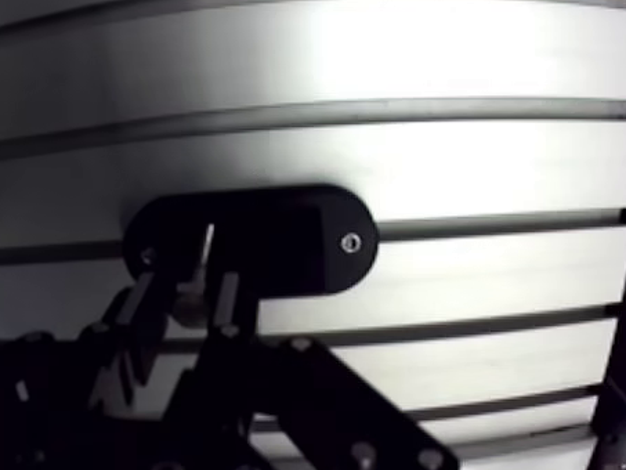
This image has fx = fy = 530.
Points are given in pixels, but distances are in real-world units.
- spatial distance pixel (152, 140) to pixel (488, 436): 0.224 m.
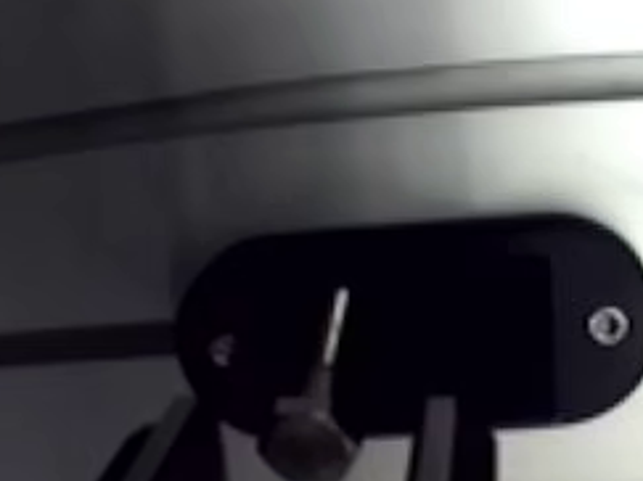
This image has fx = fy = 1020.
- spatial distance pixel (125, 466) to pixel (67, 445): 0.092 m.
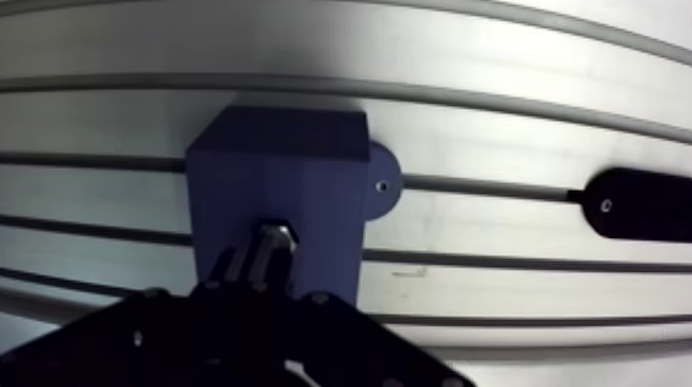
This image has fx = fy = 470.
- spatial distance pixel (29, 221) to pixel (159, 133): 0.138 m.
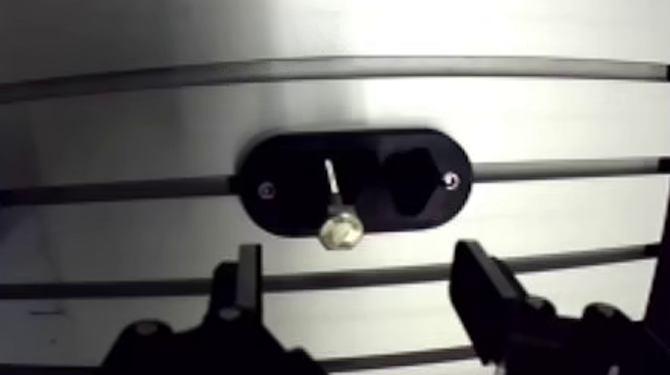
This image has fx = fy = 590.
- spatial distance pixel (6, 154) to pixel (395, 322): 0.206 m.
